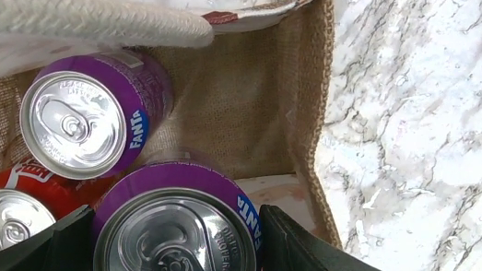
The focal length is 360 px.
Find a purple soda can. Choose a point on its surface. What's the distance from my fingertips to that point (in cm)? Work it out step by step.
Where the fingertips would meet: at (178, 213), depth: about 14.9 cm
Purple soda can: at (93, 108), depth: about 17.3 cm
Ahead = object depth - fingertip depth = 17.3 - 14.9 = 2.4 cm
Right of the fingertips: about -4.2 cm
Down from the fingertips: about -4.8 cm
Straight-line distance = sqrt(ahead^2 + right^2 + down^2) = sqrt(2.4^2 + (-4.2)^2 + (-4.8)^2) = 6.8 cm
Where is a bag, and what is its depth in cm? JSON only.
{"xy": [251, 89], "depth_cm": 27.1}
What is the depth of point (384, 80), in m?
0.26
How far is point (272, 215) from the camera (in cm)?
12.7
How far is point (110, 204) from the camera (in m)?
0.12
